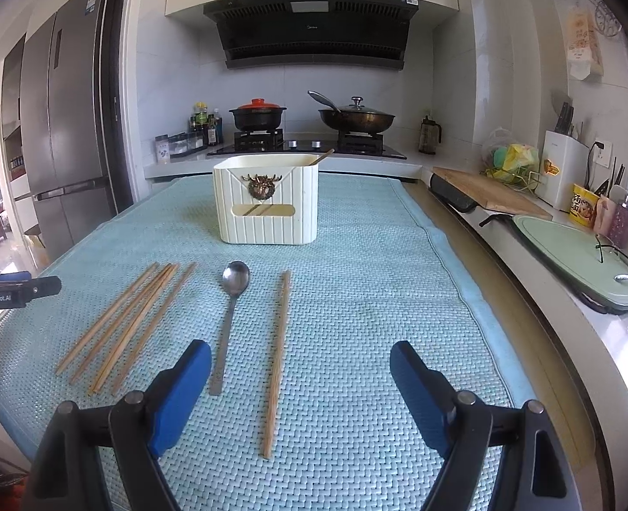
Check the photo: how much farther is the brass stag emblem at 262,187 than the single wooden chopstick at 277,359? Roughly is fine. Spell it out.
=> fifteen centimetres
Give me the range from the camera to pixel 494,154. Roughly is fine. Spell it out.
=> seventy-four centimetres
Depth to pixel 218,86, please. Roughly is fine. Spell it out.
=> one hundred nineteen centimetres
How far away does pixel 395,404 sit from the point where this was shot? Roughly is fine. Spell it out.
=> nineteen centimetres
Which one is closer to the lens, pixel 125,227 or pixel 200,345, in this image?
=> pixel 200,345
